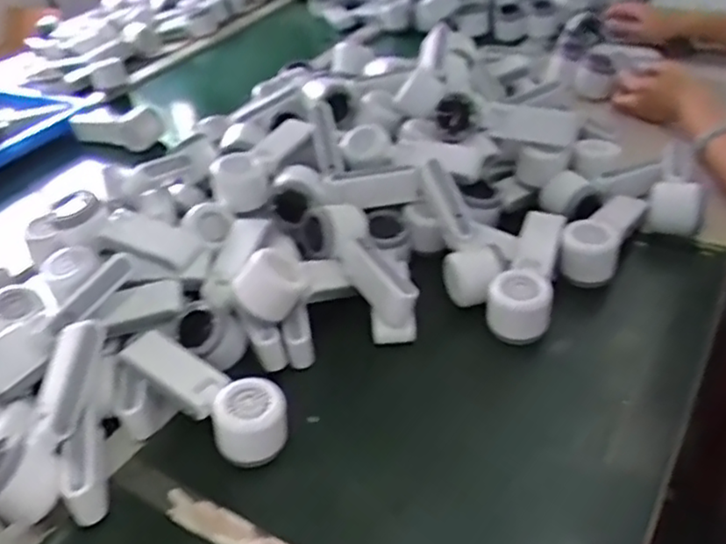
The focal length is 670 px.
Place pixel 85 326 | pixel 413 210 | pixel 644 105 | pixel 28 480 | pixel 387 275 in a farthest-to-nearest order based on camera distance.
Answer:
pixel 644 105, pixel 413 210, pixel 387 275, pixel 85 326, pixel 28 480

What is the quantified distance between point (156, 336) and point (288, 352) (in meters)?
0.124

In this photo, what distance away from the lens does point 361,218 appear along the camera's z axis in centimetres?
72.1

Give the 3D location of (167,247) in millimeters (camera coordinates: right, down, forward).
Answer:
(-204, -25, 706)

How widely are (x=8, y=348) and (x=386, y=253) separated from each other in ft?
1.209

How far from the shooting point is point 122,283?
2.117 ft

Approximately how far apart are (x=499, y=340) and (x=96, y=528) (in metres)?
0.401

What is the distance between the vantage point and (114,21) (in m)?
1.509

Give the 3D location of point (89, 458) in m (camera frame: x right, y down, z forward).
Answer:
(-0.221, 0.151, 0.547)

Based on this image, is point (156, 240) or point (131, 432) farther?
point (156, 240)

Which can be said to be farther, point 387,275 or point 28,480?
point 387,275

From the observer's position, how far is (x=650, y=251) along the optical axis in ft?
2.478

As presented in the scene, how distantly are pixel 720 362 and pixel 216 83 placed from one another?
145.8cm

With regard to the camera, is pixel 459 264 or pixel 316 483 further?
pixel 459 264

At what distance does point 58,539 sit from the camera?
21.31 inches

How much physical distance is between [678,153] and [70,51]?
1.243 meters

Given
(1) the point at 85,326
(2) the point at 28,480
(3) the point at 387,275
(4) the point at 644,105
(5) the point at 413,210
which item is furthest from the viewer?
(4) the point at 644,105

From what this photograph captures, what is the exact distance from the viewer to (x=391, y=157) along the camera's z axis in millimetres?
805

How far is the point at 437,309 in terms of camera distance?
69.8 cm

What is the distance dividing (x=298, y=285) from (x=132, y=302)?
0.555ft

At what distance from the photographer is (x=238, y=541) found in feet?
1.715

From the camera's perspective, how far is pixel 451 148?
0.740 meters

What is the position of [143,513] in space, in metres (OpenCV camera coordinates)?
(-0.179, 0.197, 0.550)
